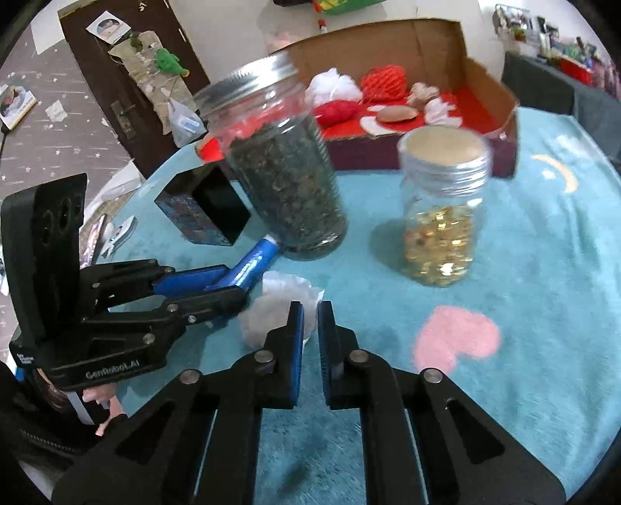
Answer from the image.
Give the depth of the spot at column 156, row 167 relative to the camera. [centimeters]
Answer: about 114.8 cm
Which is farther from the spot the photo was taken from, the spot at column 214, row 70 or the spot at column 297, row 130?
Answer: the spot at column 214, row 70
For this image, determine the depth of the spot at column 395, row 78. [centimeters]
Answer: about 28.5 cm
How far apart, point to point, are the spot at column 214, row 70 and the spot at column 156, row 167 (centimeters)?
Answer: about 81.9 cm
